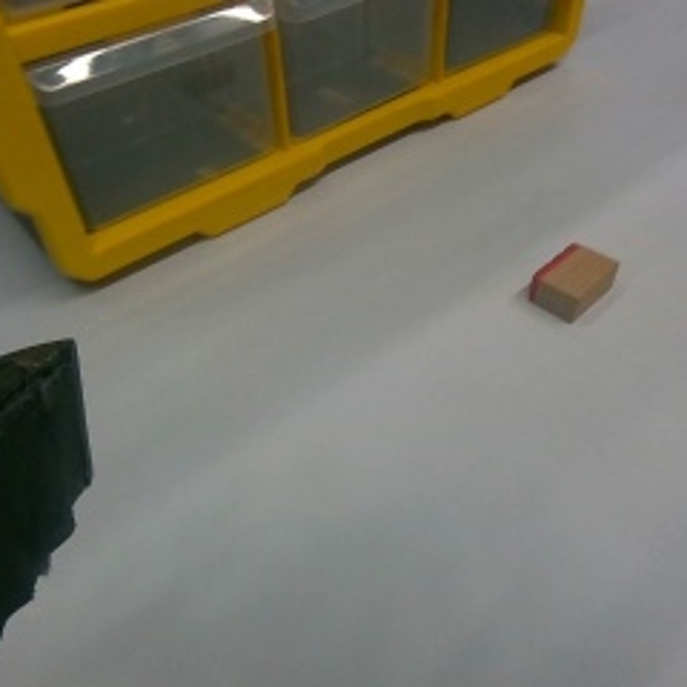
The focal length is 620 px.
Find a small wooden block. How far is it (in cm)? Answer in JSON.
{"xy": [573, 279], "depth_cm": 27.7}
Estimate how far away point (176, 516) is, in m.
0.221
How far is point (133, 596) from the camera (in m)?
0.202
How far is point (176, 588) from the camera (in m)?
0.203
